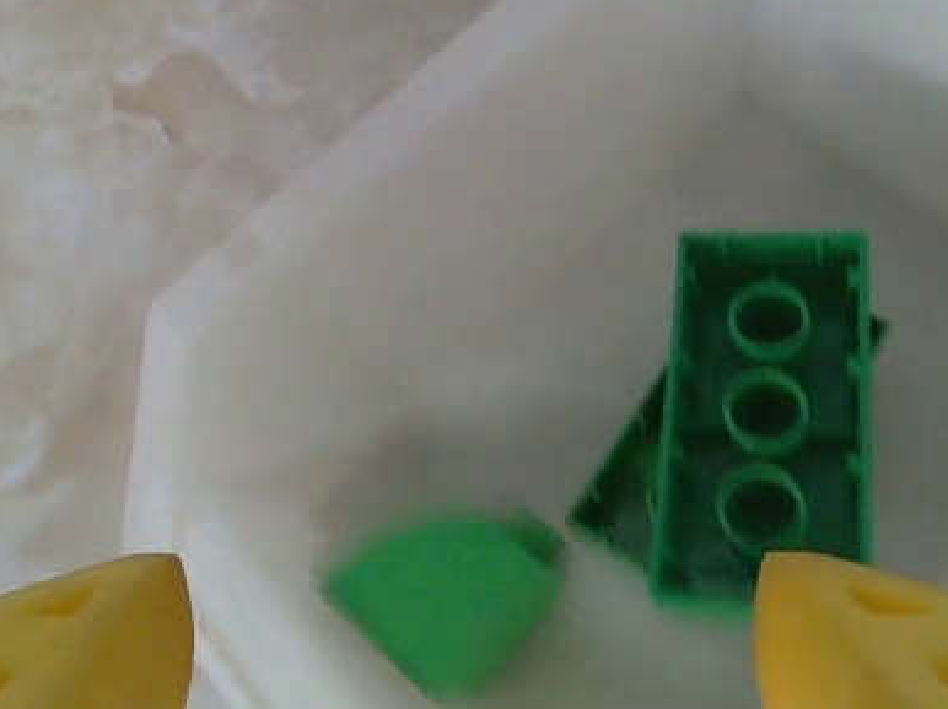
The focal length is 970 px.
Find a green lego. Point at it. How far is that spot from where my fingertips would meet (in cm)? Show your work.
Where the fingertips would meet: pixel (473, 603), depth ≈ 9.3 cm
Green lego: pixel (765, 472), depth ≈ 14.8 cm
Forward = object depth − fingertip depth = 14.8 − 9.3 = 5.5 cm
Right of the fingertips ≈ 4.5 cm
Down from the fingertips ≈ 0.1 cm
Straight-line distance = √(forward² + right² + down²) = √(5.5² + 4.5² + 0.1²) = 7.1 cm
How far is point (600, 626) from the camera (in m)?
0.185
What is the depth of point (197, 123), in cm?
27.4
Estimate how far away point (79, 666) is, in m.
0.069
